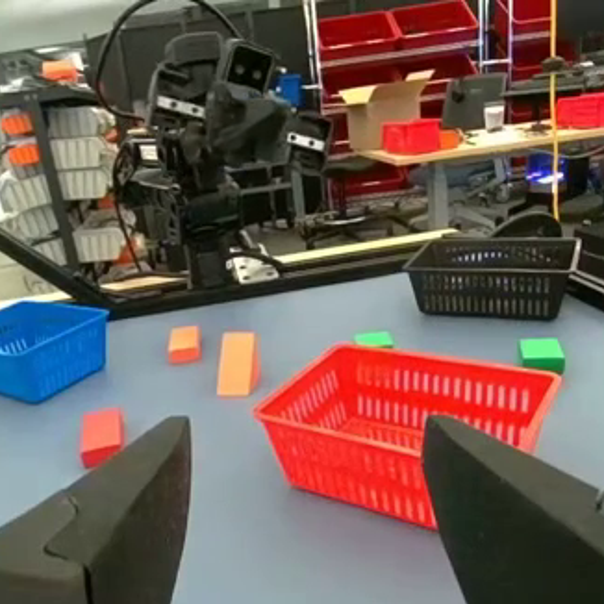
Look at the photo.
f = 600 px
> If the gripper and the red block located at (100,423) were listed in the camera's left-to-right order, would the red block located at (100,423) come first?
Yes.
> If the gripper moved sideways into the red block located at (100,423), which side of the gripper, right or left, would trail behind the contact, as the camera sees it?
Right.
